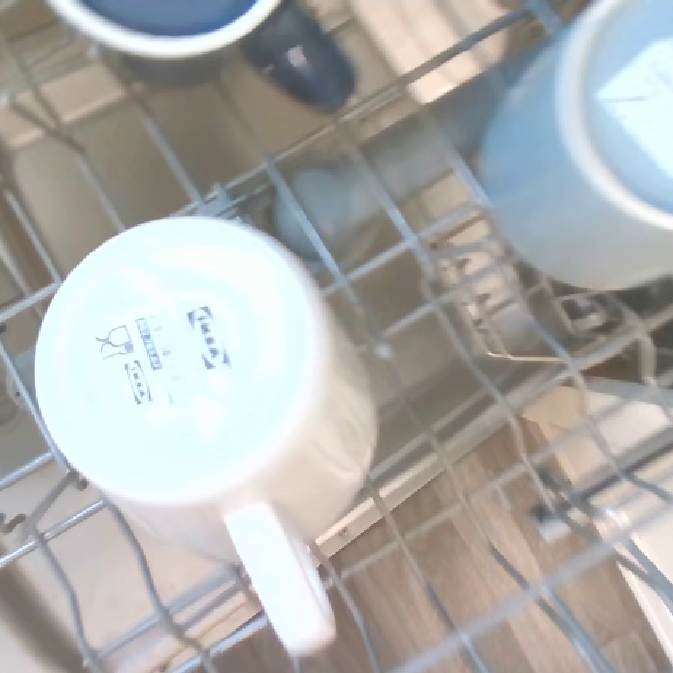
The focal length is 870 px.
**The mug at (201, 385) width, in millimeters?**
115 millimeters

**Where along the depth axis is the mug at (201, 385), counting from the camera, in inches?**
9.6 inches

